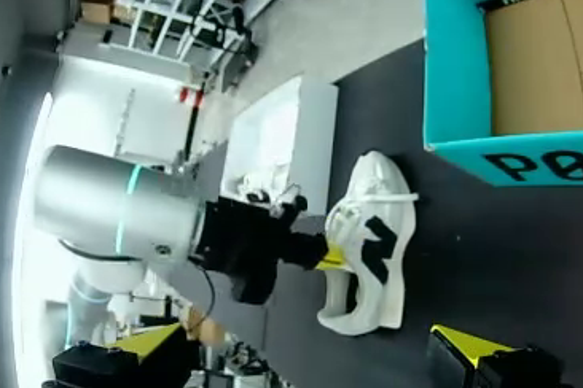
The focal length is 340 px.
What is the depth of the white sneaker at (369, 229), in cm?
51.9
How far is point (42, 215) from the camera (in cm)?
26.0
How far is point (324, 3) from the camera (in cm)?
245.9
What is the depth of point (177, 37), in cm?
456.3
